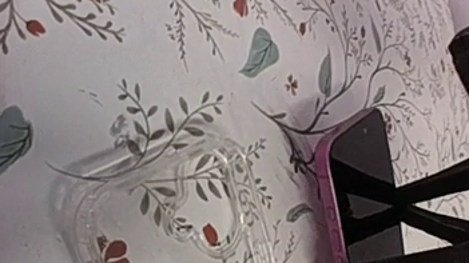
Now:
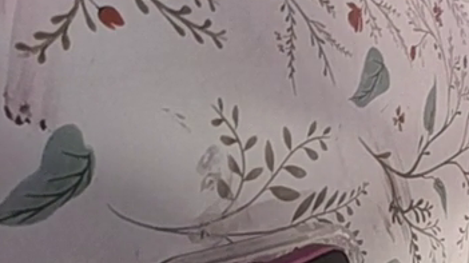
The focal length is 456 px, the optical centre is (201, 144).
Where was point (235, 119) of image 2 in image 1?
[137, 94]
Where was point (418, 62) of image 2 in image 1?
[309, 36]
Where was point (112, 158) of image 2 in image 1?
[45, 127]
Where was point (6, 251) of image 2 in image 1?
out of view
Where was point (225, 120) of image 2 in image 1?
[129, 95]
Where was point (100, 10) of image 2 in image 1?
[28, 23]
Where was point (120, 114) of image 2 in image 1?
[48, 96]
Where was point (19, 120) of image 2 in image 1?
out of view
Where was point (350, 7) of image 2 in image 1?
out of view
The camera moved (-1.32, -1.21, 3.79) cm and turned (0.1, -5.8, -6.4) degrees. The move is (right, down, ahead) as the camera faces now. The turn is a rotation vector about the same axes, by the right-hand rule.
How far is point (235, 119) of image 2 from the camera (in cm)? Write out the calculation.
Same point in image 1: (137, 94)
Lens distortion: small
Without the rotation = (137, 94) rotated by (-0.1, 5.8, 6.4) degrees = (189, 91)
Parallax in x = 189 - 235 = -46 px
Pixels from centre = 189 - 201 = -12 px
Depth = (focal length * move right - pixels from centre * move ahead) / parallax = (456 * (-1.32) - (-12) * 3.79) / (-46) = (-601.92 - (-45.48)) / (-46) = -556.44 / (-46) = 12.1 cm
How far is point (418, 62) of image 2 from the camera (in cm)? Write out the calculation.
Same point in image 1: (309, 36)
Lens distortion: too large to triangulate
Depth ~ 19.9 cm
